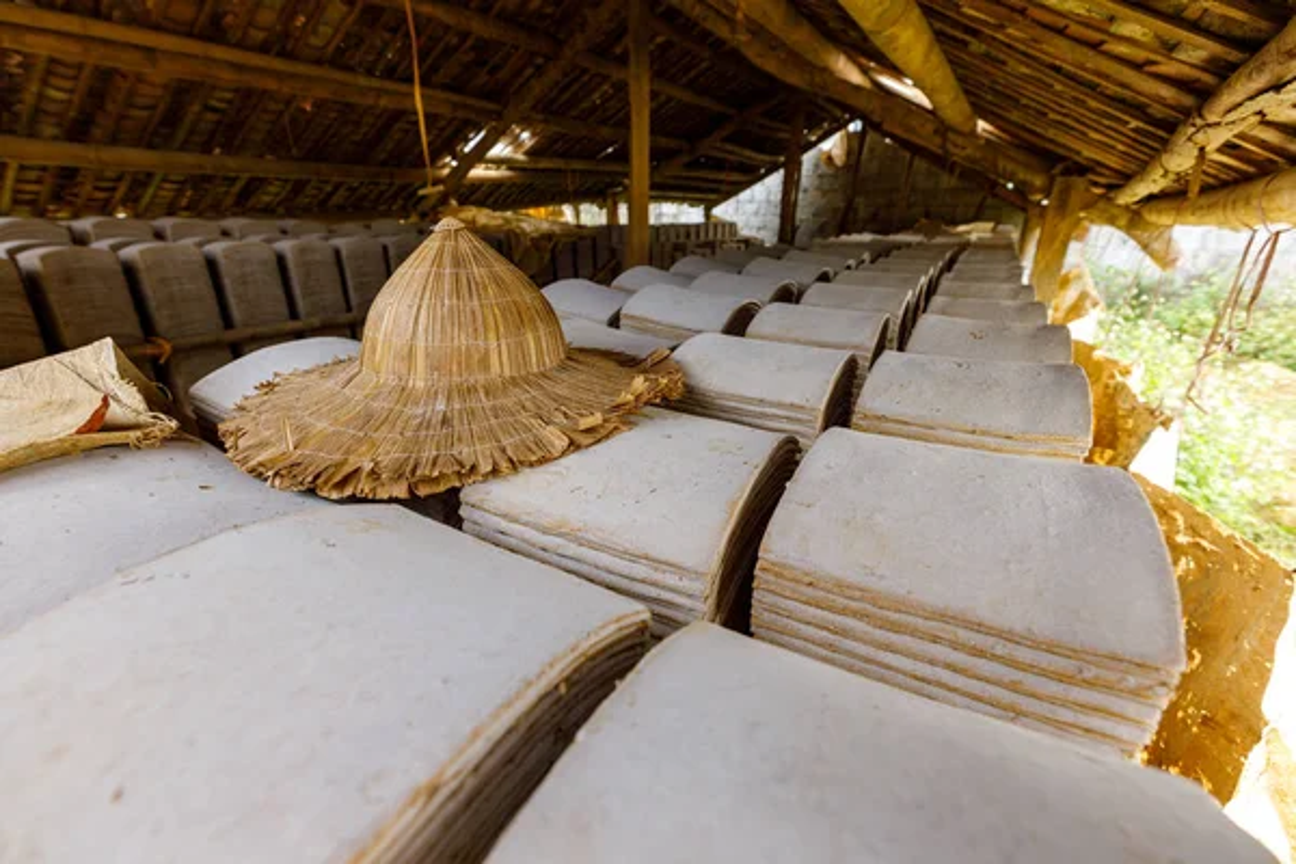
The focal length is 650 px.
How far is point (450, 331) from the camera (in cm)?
62.6
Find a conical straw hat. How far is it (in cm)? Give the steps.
Pixel: (441, 387)
Edges: (225, 439), (662, 353)
Span in the image = √((662 - 225)² + (439 - 353)²) = 445 px
Physical span ≈ 43.0 cm
Distance = focal length × physical span / span in the image = 650 × 43.0 / 445 = 62.8 cm
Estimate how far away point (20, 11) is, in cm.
137.6
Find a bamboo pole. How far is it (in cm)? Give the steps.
Pixel: (791, 178)
Edges: (785, 243), (800, 102)
Span in the image = √((800 - 785)² + (243 - 102)²) = 142 px
Physical span ≈ 69.1 cm
Distance = focal length × physical span / span in the image = 650 × 69.1 / 142 = 316.3 cm
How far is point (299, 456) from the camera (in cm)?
58.0
